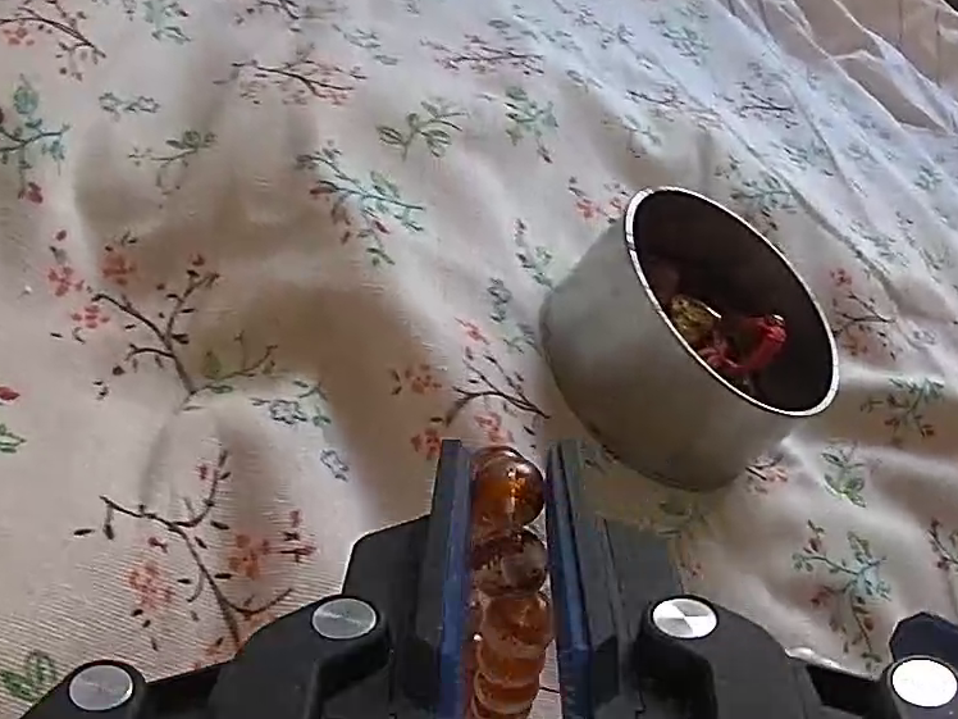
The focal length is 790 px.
Operator: Would the test x > width / 2 evaluate to true for the round metal bowl at (642, 390)?
Robot: yes
Operator: Would the round metal bowl at (642, 390) be in the half of this photo touching the neighbouring image if the neighbour went on the left?
Robot: no
